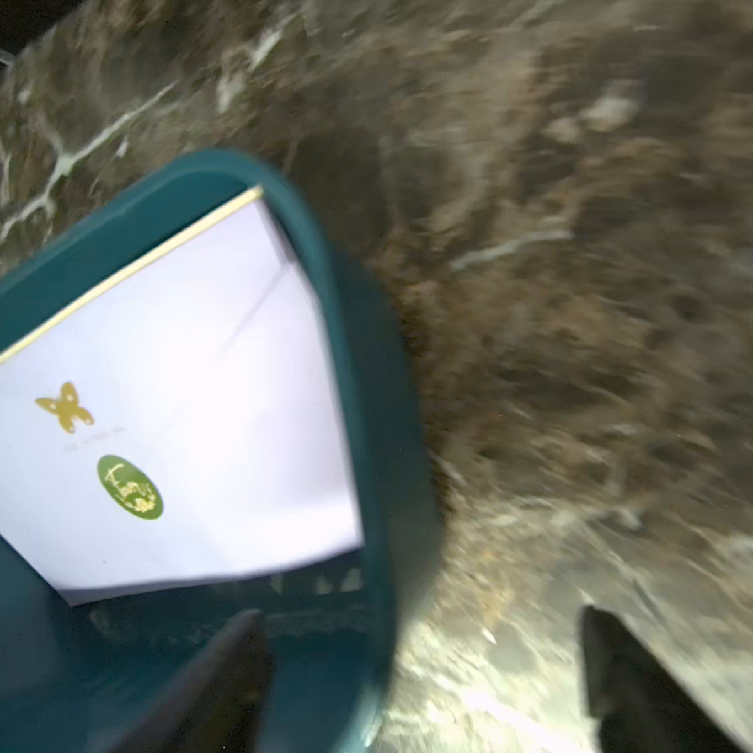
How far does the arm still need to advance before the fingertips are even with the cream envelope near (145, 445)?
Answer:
About 70 mm
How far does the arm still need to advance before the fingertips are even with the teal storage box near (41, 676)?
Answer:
About 53 mm
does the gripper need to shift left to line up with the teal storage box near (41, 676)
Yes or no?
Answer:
Yes
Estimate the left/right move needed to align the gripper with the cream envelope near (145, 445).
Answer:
Left 105 mm
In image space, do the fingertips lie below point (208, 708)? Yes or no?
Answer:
No
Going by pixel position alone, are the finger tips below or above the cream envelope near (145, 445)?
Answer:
Below
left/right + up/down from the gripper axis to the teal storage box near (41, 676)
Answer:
Left 175 mm / down 109 mm
